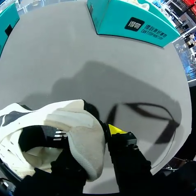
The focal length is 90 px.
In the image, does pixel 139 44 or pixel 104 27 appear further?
pixel 139 44

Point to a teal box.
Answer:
(132, 20)

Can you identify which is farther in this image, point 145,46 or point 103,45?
point 145,46

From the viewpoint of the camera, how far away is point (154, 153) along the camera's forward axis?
222mm

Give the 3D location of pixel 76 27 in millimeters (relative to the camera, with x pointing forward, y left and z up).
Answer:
(213, 74, 232)

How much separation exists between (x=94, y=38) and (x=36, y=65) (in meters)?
0.18

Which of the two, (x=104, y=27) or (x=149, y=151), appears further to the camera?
(x=149, y=151)

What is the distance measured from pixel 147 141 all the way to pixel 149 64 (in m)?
0.27

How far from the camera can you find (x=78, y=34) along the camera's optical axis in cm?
21.1

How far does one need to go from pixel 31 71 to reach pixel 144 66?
348 mm

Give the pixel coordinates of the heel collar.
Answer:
[86,140]

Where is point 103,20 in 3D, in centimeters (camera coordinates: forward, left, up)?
(16.6, -1.2, 21.3)

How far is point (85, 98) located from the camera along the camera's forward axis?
0.20 meters

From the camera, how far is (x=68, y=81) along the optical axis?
0.19 metres

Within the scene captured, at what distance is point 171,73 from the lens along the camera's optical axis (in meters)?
0.29

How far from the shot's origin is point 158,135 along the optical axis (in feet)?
0.76

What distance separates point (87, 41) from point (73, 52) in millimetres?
58

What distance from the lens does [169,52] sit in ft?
1.06

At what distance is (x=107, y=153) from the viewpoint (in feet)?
0.62
